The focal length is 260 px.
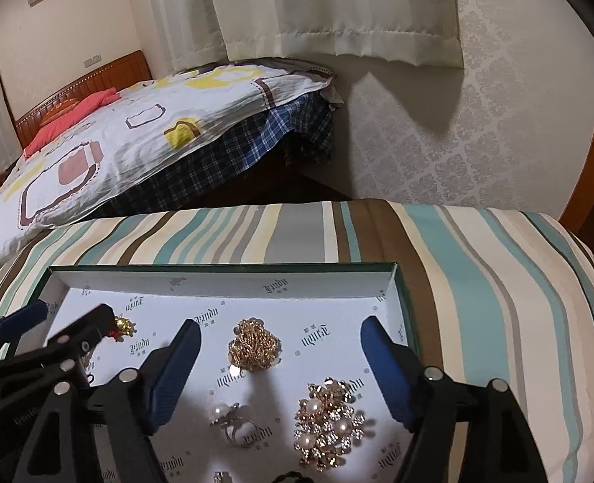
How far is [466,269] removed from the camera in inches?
6.98

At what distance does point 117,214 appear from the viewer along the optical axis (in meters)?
0.460

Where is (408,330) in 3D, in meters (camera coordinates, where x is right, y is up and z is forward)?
(0.061, -0.046, 0.123)

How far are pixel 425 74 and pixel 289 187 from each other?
69.2 cm

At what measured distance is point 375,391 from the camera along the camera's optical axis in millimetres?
125

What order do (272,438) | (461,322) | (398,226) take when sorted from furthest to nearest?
(398,226) → (461,322) → (272,438)

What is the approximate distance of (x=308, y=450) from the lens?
0.330 feet

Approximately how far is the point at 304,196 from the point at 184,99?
0.586 m

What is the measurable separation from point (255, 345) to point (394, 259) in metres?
0.120

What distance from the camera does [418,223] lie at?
0.238m

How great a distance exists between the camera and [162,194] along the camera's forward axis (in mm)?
535

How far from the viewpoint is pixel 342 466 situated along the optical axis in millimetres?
95

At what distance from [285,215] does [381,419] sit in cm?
20.8

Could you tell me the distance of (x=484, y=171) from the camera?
1.588 feet

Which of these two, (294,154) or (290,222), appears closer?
(290,222)

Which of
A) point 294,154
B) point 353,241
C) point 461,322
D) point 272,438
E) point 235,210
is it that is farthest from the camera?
point 294,154

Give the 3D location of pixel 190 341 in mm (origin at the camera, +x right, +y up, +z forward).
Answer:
(-44, -42, 95)

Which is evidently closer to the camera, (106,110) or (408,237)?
(408,237)

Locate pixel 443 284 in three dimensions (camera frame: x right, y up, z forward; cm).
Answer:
(10.9, -3.0, 16.5)

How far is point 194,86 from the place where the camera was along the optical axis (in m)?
0.635

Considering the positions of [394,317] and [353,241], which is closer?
[394,317]

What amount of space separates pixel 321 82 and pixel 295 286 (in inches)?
26.37

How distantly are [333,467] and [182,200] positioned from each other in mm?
626
